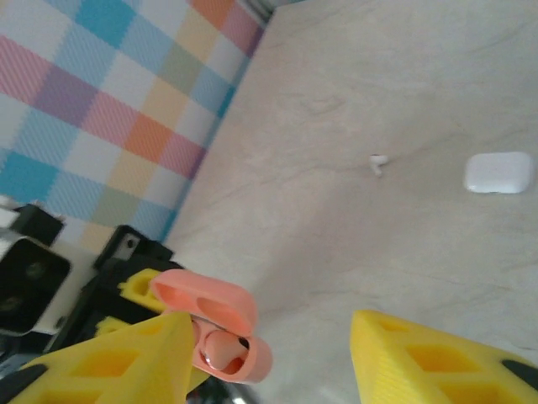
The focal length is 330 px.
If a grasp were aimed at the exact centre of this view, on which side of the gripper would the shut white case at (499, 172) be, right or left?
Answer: right
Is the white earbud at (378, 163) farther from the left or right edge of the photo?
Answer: left
